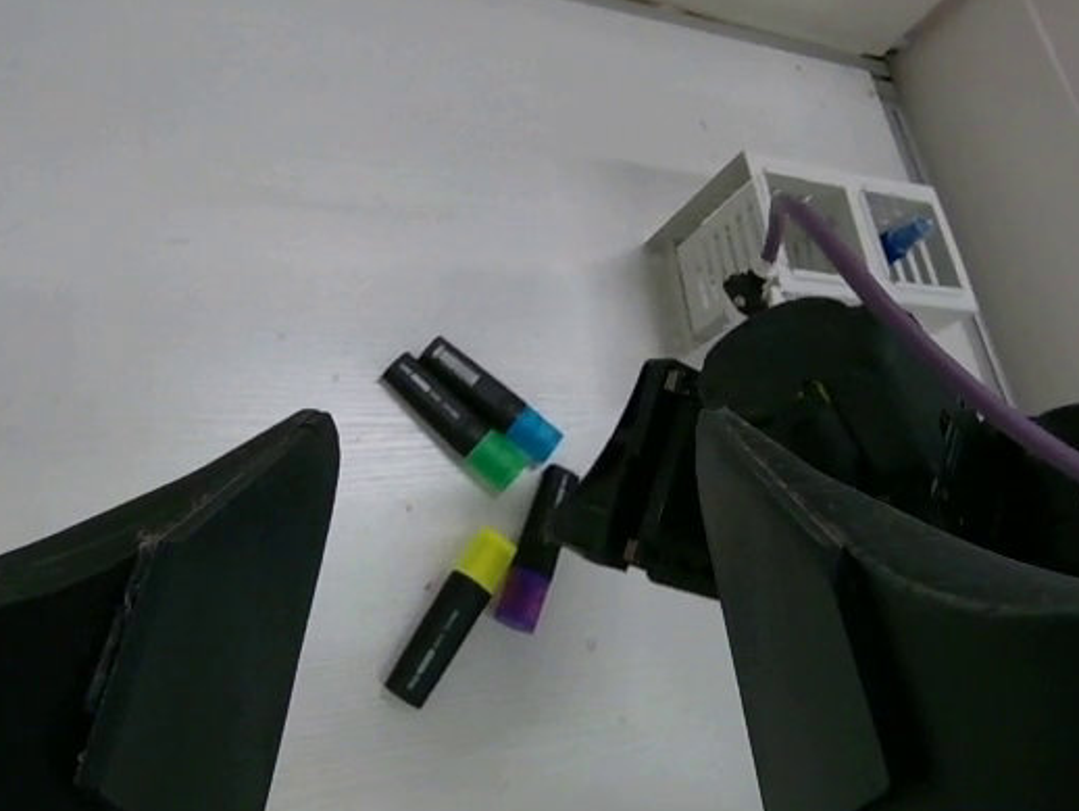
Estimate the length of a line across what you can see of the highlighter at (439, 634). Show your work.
Actual size ≈ 10.3 cm
Opposite edges: (401, 696), (501, 535)
Apparent size = √((501 - 401)² + (696 - 535)²) = 190 px
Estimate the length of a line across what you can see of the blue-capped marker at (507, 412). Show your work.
Actual size ≈ 10.4 cm
Opposite edges: (429, 344), (551, 451)
Apparent size = √((551 - 429)² + (451 - 344)²) = 162 px
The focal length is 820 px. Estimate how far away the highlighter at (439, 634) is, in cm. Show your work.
Depth = focal length · actual size / apparent size = 820 · 10.3 / 190 = 44.5 cm
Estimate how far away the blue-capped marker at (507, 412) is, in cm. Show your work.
Depth = focal length · actual size / apparent size = 820 · 10.4 / 162 = 52.6 cm
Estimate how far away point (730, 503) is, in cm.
12.1
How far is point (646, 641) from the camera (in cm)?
51.5
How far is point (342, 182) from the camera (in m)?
0.55
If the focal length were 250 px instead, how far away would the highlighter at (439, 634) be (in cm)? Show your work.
Depth = focal length · actual size / apparent size = 250 · 10.3 / 190 = 13.6 cm
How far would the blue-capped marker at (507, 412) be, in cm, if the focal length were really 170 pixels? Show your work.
Depth = focal length · actual size / apparent size = 170 · 10.4 / 162 = 10.9 cm
